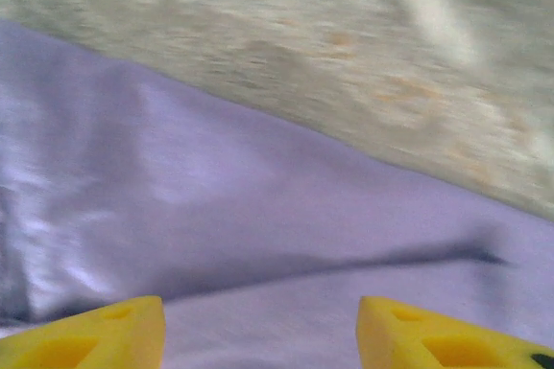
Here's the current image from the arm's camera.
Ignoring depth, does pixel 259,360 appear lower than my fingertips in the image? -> Yep
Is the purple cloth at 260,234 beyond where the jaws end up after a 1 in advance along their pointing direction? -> Yep
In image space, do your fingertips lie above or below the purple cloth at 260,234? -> Below
